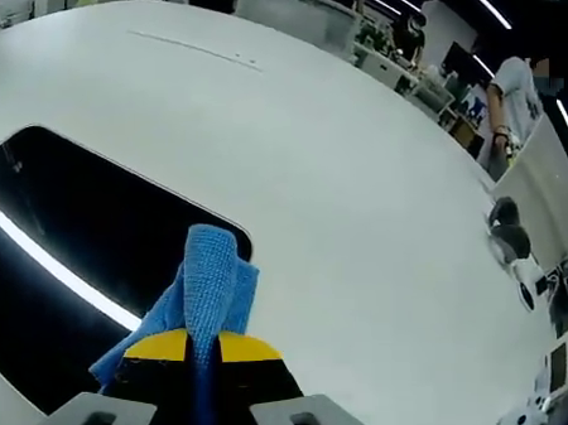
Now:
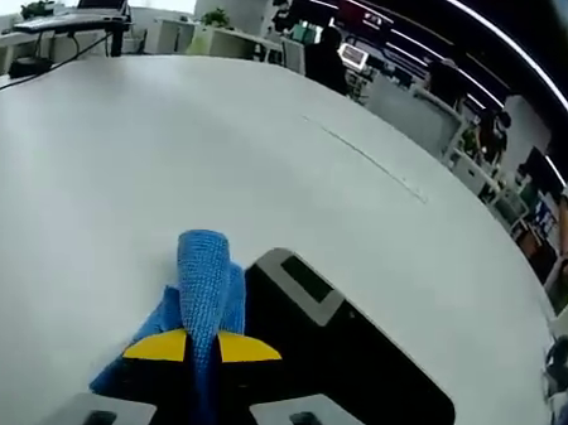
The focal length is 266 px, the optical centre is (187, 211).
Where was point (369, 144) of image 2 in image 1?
[207, 38]
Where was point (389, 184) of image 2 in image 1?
[210, 62]
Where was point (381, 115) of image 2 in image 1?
[256, 19]
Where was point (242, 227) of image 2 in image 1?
[15, 123]
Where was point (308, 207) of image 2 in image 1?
[82, 95]
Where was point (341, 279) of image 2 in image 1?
[88, 134]
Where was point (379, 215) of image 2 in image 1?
[172, 84]
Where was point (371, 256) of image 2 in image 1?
[138, 113]
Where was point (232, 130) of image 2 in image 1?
[45, 64]
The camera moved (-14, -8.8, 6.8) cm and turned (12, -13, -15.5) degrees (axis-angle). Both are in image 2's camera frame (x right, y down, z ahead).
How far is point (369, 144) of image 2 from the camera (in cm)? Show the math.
Same point in image 1: (207, 38)
Lens distortion: too large to triangulate
Depth ≈ 45.2 cm
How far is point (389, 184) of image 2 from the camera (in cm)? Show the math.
Same point in image 1: (210, 62)
Lens distortion: too large to triangulate
Depth ≈ 33.1 cm
